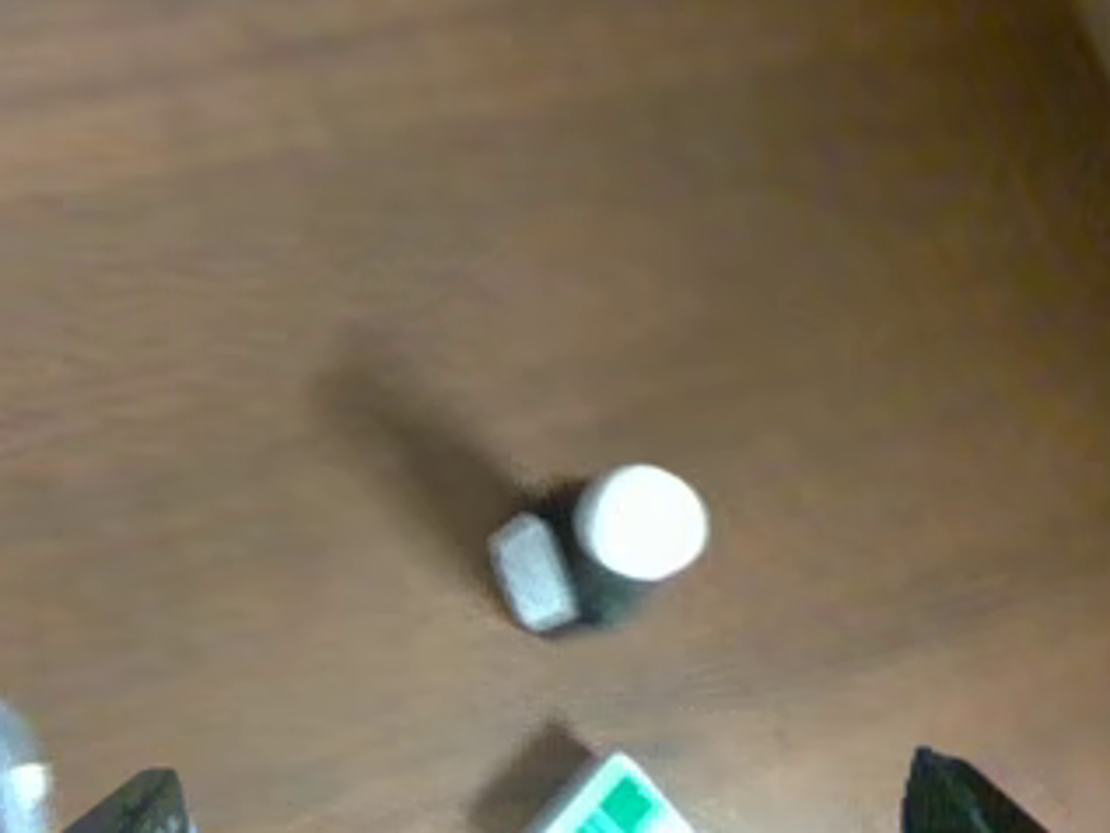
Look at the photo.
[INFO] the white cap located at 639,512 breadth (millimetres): 36
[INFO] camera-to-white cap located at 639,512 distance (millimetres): 334
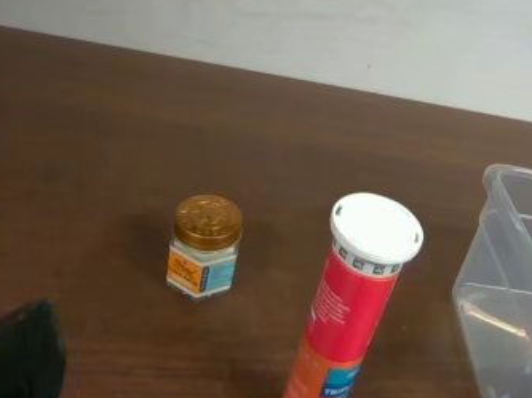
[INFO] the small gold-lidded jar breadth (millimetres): 38
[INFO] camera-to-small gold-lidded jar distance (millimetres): 300
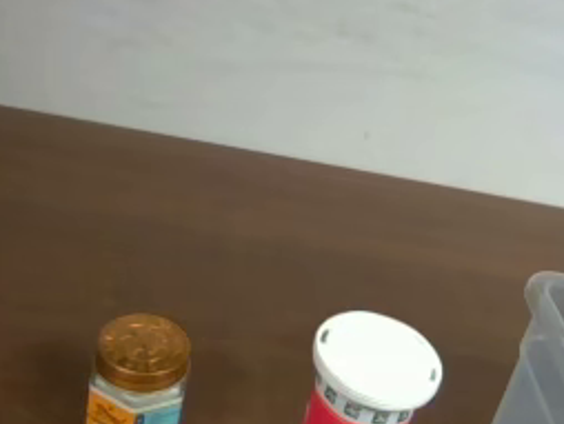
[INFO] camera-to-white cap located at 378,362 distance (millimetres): 181
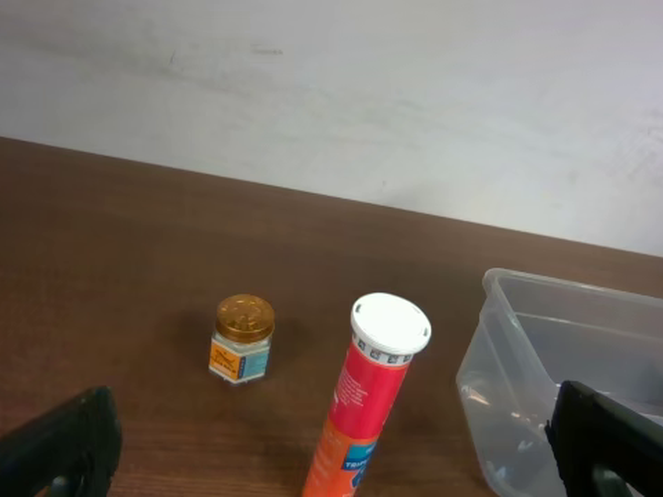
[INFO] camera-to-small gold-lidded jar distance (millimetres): 298
